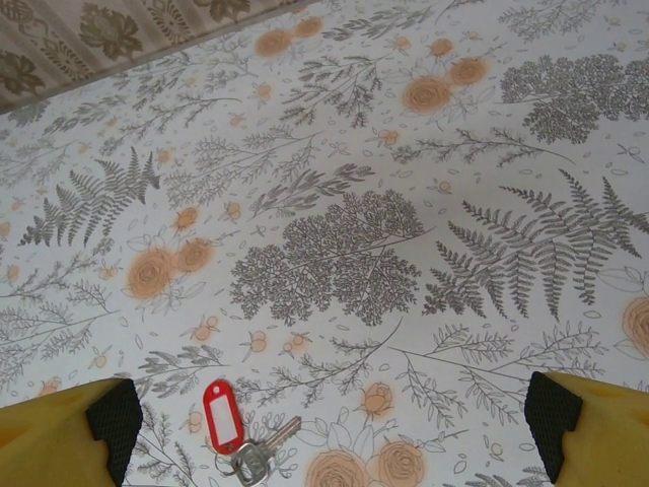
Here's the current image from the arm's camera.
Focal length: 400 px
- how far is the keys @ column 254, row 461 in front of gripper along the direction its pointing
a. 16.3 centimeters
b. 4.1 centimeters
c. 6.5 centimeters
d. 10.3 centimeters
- d. 10.3 centimeters
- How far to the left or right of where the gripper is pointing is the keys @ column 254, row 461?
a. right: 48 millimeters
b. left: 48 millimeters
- b. left: 48 millimeters
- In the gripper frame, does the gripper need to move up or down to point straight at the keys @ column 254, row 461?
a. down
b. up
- a. down
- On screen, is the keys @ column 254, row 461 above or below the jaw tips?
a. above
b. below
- b. below
